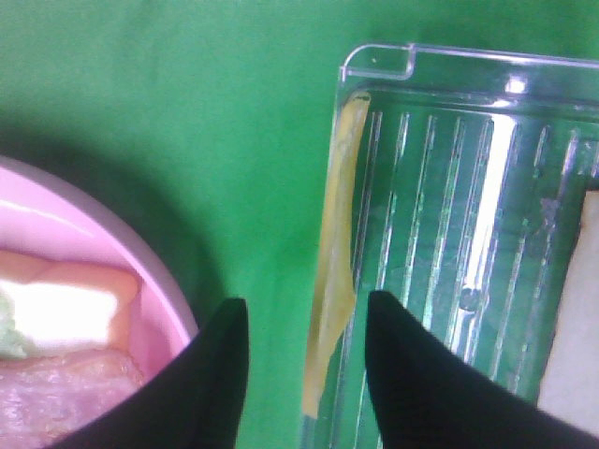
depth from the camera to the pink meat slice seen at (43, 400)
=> About 19.1 centimetres.
